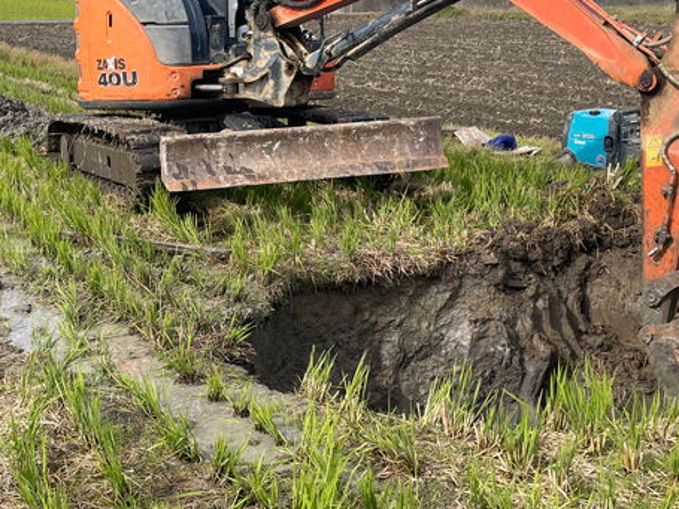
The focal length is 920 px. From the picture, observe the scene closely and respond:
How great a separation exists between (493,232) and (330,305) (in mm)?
1210

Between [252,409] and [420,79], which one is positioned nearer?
[252,409]

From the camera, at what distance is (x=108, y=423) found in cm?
366

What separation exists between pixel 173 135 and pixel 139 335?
7.44ft

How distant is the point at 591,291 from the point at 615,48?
5.07 ft

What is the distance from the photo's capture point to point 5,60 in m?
17.9

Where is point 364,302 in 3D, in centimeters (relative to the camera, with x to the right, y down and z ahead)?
(14, 29, 554)

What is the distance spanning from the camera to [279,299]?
523 cm

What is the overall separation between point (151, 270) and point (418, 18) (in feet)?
7.71

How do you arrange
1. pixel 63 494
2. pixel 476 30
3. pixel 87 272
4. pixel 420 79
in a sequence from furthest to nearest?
pixel 476 30 > pixel 420 79 > pixel 87 272 > pixel 63 494

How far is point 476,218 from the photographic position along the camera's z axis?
20.2 feet

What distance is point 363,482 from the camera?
9.91 ft

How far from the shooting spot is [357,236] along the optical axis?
5787 mm

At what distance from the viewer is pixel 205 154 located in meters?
6.24

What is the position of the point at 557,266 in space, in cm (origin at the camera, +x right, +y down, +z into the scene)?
(129, 9, 584)

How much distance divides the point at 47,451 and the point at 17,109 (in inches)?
338

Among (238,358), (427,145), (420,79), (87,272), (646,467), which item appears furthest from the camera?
(420,79)

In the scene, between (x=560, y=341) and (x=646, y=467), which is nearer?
(x=646, y=467)

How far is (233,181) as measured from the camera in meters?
6.26

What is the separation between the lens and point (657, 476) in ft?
11.1

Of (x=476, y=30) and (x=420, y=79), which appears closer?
(x=420, y=79)

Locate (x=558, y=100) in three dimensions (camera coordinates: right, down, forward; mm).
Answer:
(2905, -2028, 13431)

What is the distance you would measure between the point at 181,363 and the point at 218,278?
1.22 m
